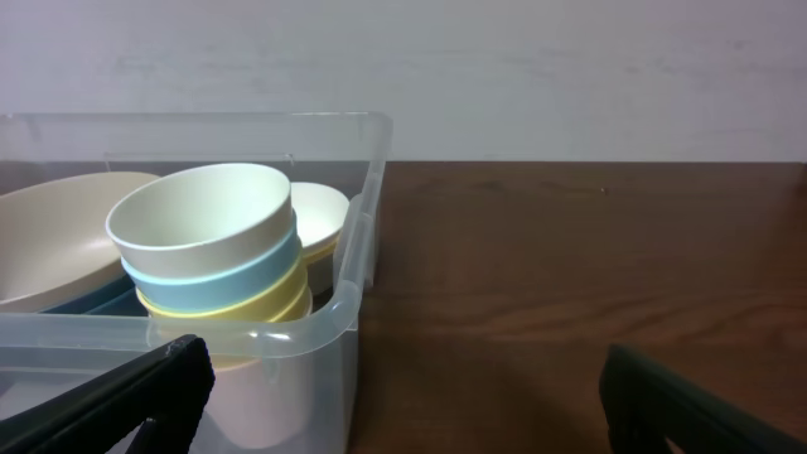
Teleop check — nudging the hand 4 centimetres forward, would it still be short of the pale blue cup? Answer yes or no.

Yes.

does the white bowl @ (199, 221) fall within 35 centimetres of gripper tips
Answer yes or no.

Yes.

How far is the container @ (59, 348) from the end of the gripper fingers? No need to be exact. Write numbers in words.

Thirteen centimetres.

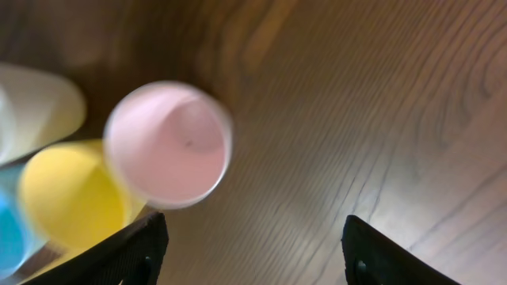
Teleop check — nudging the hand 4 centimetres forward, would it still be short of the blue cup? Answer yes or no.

Yes.

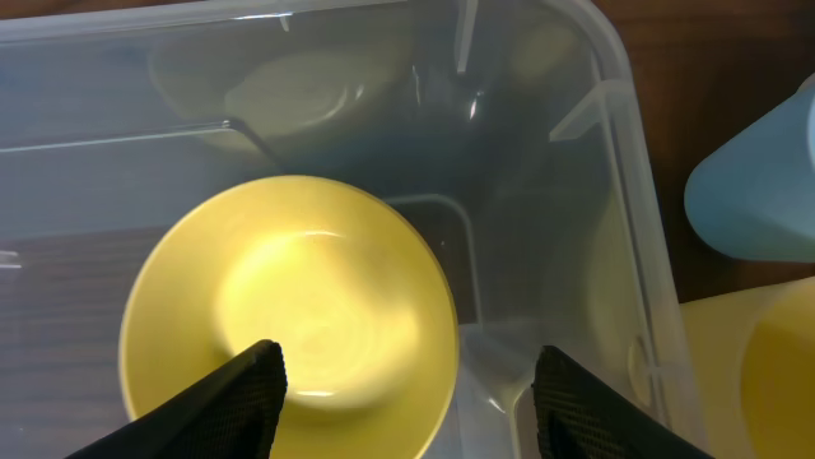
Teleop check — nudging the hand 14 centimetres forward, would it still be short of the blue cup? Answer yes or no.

No.

